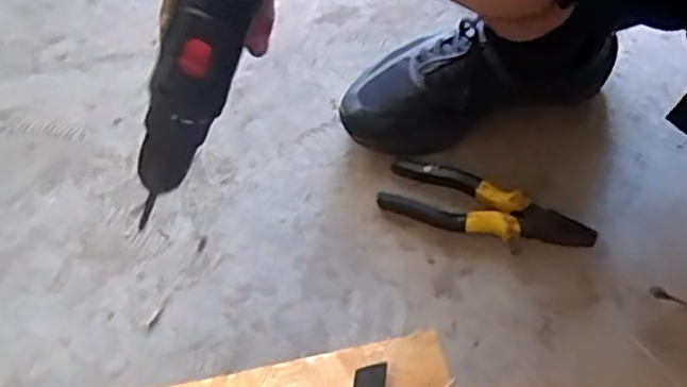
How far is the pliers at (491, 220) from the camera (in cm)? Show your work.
Edges: (391, 169), (597, 237)
Physical size across the line of sight ≈ 20.1 cm
Size in pixels = √((597 − 391)² + (237 − 169)²) = 217 px
Focal length ≈ 690 px
Distance = focal length × physical size / size in pixels = 690 × 20.1 / 217 = 63.9 cm
